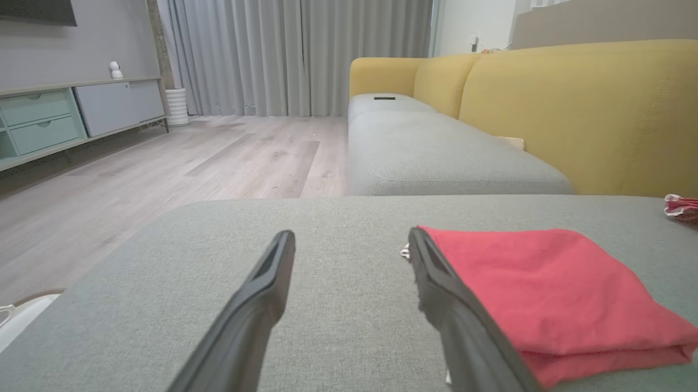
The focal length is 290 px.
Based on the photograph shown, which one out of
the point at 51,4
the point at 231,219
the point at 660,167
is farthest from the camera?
the point at 51,4

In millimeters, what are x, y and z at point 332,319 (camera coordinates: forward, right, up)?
(252, -15, -111)

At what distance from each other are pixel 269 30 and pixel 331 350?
12.963 feet

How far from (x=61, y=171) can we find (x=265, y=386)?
2.327 m

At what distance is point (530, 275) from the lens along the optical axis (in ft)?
0.854

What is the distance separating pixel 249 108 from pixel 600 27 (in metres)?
3.574

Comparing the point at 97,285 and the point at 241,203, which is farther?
the point at 241,203

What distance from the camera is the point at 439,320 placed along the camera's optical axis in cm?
7.8

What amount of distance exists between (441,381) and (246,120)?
3627 mm

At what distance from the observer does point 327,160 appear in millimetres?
2004

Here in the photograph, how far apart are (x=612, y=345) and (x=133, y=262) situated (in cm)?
48.5

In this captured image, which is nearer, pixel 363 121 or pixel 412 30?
pixel 363 121

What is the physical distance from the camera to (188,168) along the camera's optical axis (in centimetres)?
181.7

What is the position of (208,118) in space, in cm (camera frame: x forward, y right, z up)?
(355.9, -171.8, 95.3)

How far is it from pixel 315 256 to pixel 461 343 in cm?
28.2

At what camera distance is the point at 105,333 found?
0.242m

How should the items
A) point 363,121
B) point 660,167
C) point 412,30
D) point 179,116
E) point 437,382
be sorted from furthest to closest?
point 412,30, point 179,116, point 363,121, point 660,167, point 437,382

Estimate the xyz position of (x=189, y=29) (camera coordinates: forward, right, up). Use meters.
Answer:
(3.436, -1.887, 1.967)

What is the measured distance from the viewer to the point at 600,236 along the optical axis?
36.9 cm

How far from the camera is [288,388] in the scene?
0.655ft

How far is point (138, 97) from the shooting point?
92.28 inches

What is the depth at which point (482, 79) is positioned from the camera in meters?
1.417

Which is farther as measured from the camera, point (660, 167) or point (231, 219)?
point (660, 167)
